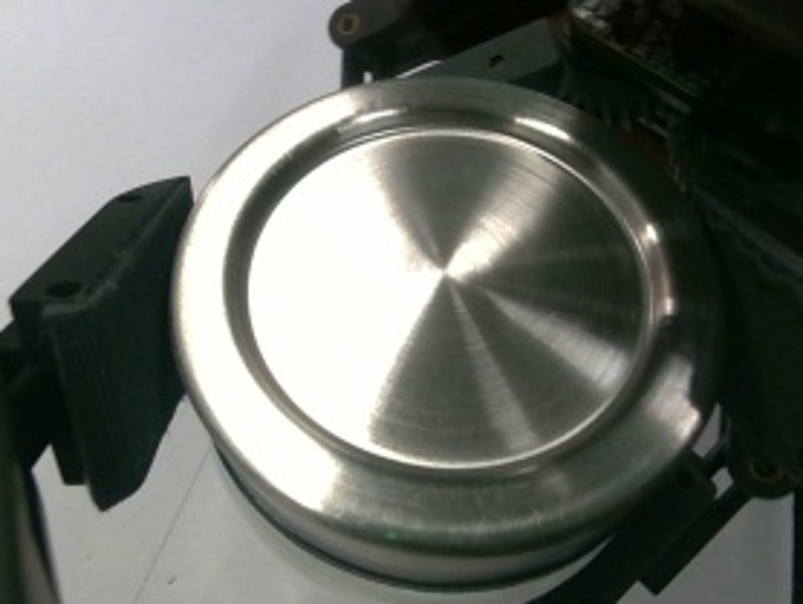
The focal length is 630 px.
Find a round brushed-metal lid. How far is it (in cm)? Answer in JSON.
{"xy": [449, 325], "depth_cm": 8.4}
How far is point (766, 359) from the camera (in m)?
0.082
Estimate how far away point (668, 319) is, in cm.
8.4
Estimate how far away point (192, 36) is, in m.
0.337
